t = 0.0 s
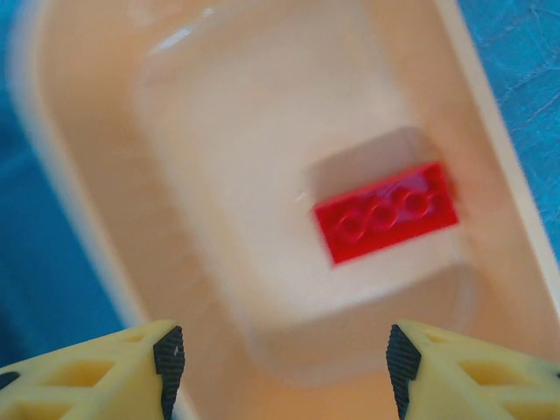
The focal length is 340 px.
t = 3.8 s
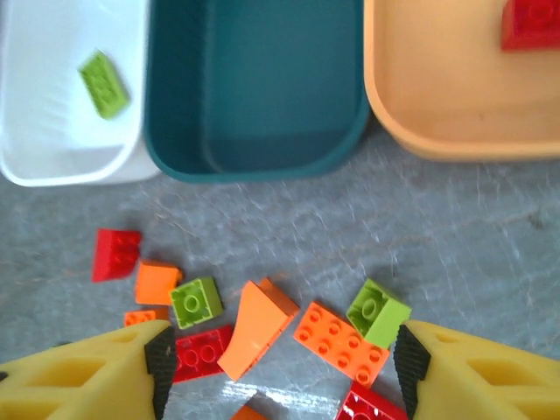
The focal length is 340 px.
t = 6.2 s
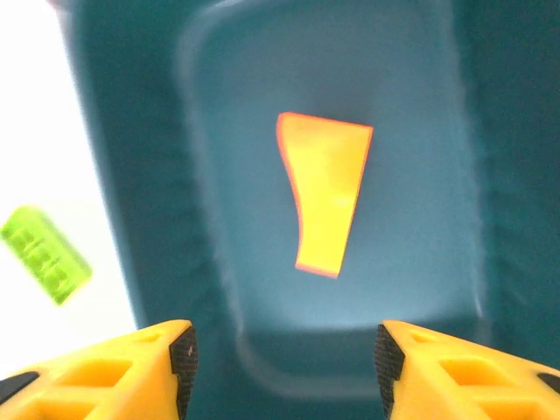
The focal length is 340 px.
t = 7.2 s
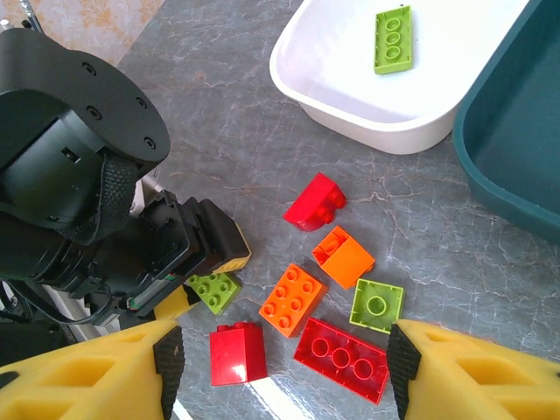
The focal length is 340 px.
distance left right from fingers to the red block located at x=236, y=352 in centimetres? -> left by 3.5
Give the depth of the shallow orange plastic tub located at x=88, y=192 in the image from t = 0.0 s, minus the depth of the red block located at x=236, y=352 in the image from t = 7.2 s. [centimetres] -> -10.5
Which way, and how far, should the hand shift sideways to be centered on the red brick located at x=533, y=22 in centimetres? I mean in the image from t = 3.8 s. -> right by 15.4
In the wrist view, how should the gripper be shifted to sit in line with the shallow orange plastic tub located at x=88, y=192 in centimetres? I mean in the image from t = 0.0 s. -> left by 8.6, up by 1.3
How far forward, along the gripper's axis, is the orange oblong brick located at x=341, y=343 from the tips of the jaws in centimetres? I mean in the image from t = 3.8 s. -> 10.7
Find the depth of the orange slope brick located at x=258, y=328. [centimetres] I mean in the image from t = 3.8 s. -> 24.1
